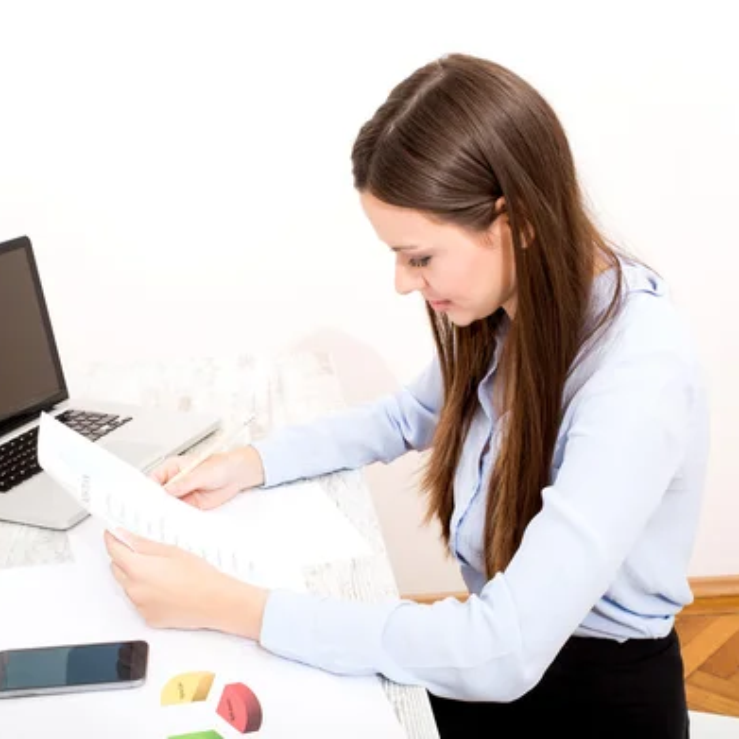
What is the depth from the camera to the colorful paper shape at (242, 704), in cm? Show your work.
Edge pixels: (240, 682), (241, 733)
Actual size across the view ~ 3.9 cm
Apparent size = sqrt((241 - 240)**2 + (733 - 682)**2) = 51 px
Focal length ~ 1220 px
Distance = focal length * actual size / apparent size = 1220 * 3.9 / 51 = 93.3 cm
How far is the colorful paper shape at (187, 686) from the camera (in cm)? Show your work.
Edge pixels: (161, 691), (212, 684)
Actual size across the view ~ 4.1 cm
Apparent size = sqrt((212 - 161)**2 + (691 - 684)**2) = 51 px
Distance = focal length * actual size / apparent size = 1220 * 4.1 / 51 = 98.1 cm
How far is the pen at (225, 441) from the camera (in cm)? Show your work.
Edge pixels: (165, 488), (256, 416)
Actual size across the view ~ 13.3 cm
Apparent size = sqrt((256 - 165)**2 + (488 - 416)**2) = 116 px
Distance = focal length * actual size / apparent size = 1220 * 13.3 / 116 = 139.9 cm
